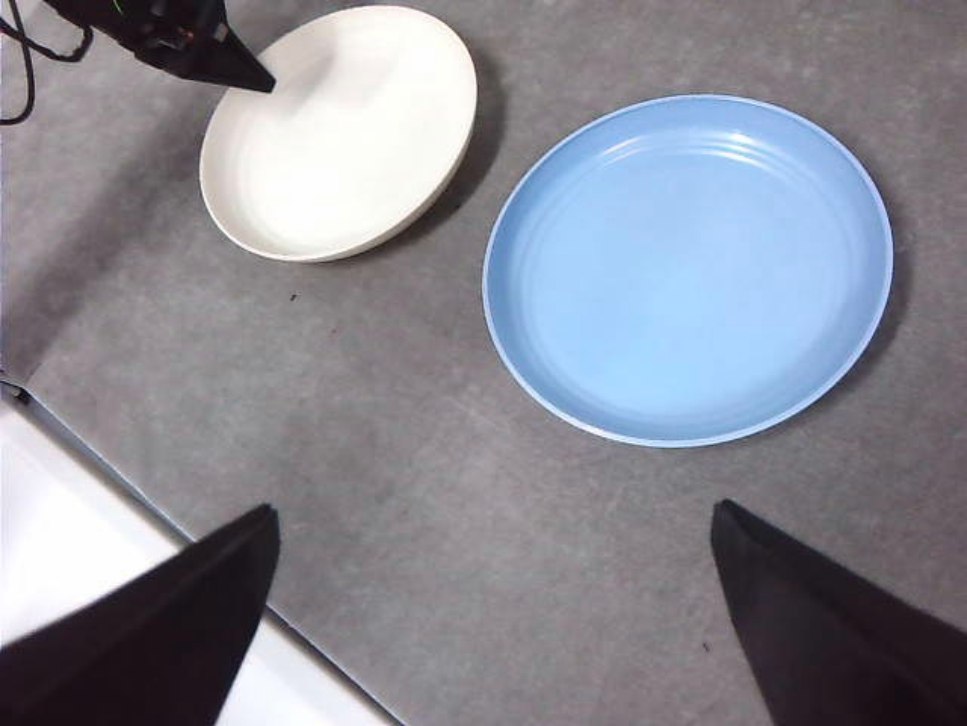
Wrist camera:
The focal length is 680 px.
Input: Which image direction, right or left, takes a centred tool away from the blue plate at pixel (x=689, y=263)?
Options: right | left
Output: left
Input: A person stands in front of the camera, facing it. Which of their hands, right or left, is nearer to the blue plate at pixel (x=689, y=263)?
Options: left | right
Output: left
